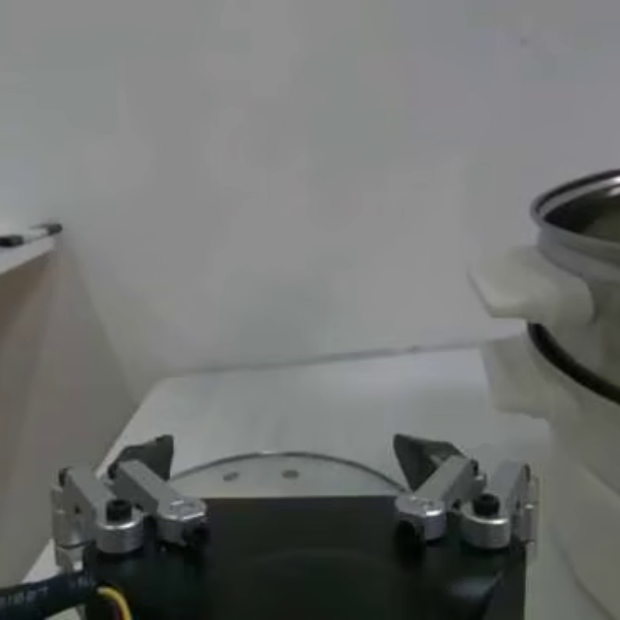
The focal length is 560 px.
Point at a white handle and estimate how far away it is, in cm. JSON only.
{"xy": [526, 288], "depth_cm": 27.3}
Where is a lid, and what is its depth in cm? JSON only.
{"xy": [282, 474], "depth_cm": 47.3}
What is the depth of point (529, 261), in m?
0.301
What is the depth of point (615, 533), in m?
0.281
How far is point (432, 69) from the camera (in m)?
0.570
